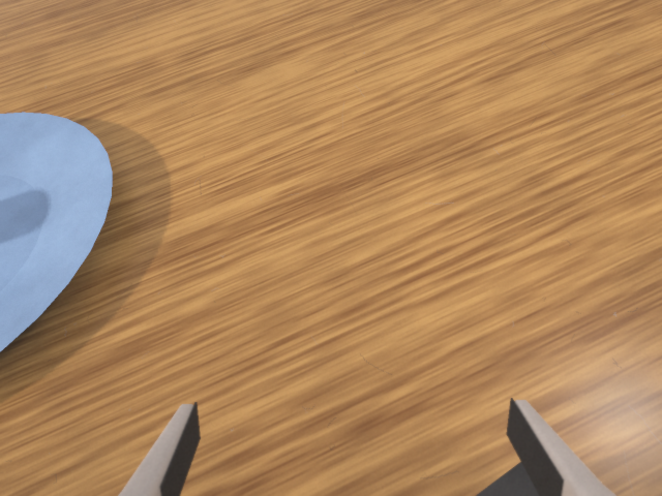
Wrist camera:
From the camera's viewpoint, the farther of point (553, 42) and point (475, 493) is point (553, 42).
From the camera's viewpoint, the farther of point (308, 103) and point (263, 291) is point (308, 103).
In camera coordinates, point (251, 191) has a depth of 331 millimetres.
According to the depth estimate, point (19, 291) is 292 millimetres from the camera.
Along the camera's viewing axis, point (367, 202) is 311 millimetres out.
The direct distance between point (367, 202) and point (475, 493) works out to 172 millimetres.
